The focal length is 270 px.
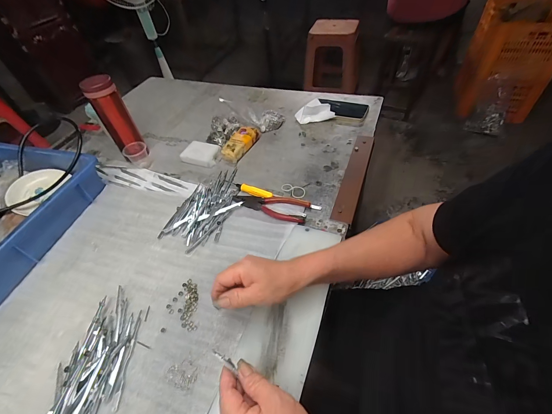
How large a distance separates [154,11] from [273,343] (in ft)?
6.45

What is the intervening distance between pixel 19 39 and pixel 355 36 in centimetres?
200.3

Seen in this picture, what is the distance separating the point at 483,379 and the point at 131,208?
579 millimetres

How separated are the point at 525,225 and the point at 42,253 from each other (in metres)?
0.66

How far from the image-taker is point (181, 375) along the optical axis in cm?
34.7

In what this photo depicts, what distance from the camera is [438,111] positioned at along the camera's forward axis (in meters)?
1.46

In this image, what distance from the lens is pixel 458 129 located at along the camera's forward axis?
1.41m

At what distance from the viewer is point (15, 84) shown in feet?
5.91

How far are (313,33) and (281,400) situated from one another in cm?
174.1

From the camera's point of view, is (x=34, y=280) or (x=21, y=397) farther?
(x=34, y=280)

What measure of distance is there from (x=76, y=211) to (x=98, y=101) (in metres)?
0.22

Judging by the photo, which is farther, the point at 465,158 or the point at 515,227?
the point at 465,158

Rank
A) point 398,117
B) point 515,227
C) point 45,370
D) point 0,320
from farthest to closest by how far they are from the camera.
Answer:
point 398,117 → point 0,320 → point 45,370 → point 515,227

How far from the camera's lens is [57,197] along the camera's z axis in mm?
487

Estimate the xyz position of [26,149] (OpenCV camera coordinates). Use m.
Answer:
(-0.522, -0.120, 0.570)

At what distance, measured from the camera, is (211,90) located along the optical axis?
2.775ft

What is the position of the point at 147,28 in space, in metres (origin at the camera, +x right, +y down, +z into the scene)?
(-0.773, -1.071, 1.641)

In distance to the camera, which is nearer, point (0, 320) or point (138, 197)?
point (0, 320)

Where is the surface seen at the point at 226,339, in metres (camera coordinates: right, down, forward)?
(-0.066, 0.179, 0.367)

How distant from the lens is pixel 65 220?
52.1cm

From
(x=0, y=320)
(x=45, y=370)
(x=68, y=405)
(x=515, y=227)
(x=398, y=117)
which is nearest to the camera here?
(x=515, y=227)

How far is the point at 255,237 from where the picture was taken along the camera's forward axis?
46.9cm

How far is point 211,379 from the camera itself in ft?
1.11
